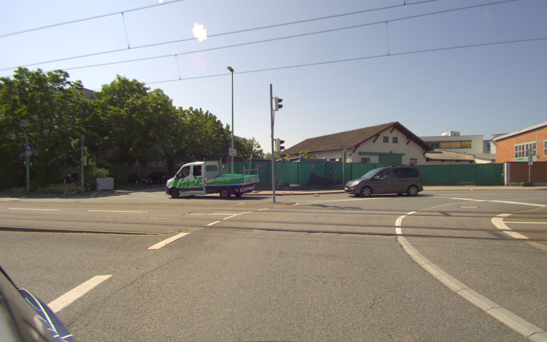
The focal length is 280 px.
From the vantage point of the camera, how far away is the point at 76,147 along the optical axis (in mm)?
28957

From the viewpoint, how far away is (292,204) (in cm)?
1311

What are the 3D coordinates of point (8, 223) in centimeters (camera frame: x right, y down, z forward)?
(-839, 166, 914)

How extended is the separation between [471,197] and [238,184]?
41.9ft

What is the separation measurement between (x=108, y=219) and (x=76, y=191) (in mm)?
18280

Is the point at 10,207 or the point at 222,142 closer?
the point at 10,207

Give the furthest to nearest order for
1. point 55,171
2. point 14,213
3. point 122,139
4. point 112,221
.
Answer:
1. point 122,139
2. point 55,171
3. point 14,213
4. point 112,221

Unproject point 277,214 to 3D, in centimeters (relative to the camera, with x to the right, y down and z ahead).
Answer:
(27, 153, 1008)

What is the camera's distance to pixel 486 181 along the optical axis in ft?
79.5

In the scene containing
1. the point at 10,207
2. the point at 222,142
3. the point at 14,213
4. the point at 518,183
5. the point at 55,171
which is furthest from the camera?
the point at 222,142

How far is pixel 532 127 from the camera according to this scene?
2865 cm

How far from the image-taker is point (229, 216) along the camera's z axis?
9.71 m

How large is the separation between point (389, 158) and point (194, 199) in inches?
1101

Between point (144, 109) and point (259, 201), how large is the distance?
63.7 feet

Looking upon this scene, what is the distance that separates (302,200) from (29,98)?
938 inches

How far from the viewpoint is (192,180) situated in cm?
1749

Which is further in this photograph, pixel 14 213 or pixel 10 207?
pixel 10 207

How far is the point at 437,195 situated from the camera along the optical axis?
16.9 metres

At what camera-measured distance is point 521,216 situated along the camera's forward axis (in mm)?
8898

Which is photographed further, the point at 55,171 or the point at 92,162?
the point at 92,162

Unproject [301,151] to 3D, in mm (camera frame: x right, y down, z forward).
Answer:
(4945, -2692, 43279)

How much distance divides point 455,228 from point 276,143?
7.80 metres

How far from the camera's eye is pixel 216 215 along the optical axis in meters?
10.0
